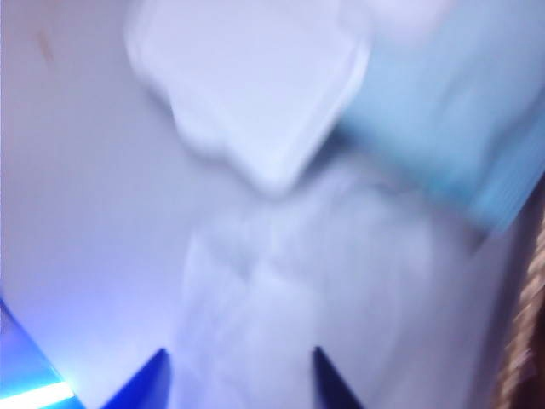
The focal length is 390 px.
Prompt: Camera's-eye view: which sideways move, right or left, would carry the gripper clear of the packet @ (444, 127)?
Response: left

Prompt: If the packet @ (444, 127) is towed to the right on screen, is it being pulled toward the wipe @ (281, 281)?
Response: no

